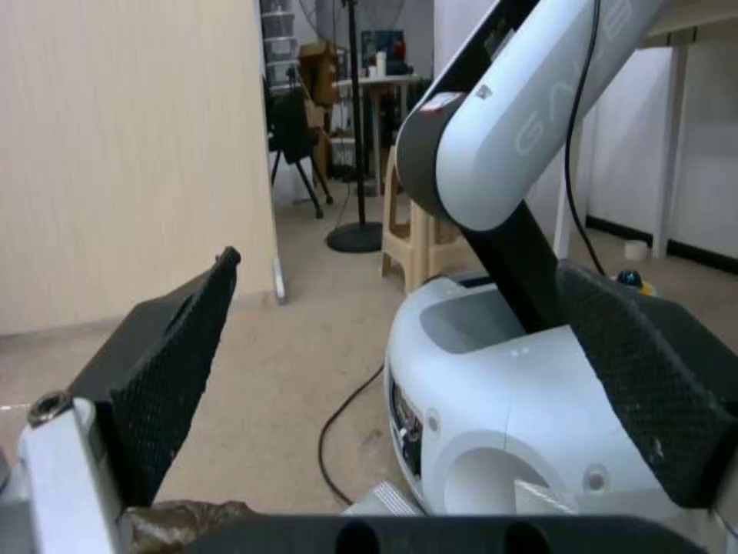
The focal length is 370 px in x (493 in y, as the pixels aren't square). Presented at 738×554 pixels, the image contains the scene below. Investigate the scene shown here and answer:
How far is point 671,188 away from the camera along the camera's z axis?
4.890 feet

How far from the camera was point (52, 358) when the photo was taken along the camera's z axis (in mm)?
1129

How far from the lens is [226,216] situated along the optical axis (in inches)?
54.63

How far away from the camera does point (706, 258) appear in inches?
56.13

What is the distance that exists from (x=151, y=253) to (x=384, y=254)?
87.8 cm

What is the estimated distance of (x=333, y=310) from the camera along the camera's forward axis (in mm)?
1337

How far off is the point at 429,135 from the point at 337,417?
548mm

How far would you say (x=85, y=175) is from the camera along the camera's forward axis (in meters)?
1.235

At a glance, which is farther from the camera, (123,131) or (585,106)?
(123,131)

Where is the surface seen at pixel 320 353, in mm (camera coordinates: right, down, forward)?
(-146, 169, 1098)

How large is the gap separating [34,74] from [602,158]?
2261 millimetres

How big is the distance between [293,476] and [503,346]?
44.4cm

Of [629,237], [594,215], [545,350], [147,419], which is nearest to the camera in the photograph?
[147,419]

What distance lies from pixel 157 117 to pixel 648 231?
6.529ft

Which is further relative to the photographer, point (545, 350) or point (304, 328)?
point (304, 328)

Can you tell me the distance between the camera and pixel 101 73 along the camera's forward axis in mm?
1192

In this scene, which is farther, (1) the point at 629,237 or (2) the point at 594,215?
(2) the point at 594,215

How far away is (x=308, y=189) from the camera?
2.594 m

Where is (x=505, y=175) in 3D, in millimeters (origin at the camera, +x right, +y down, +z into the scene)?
(171, -96, 470)

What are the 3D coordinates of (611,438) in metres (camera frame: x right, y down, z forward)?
(0.294, 0.148, 0.449)

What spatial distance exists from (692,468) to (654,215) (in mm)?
1912

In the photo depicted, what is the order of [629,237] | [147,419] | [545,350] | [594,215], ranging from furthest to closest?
[594,215] > [629,237] > [545,350] > [147,419]

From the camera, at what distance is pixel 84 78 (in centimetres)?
118.2
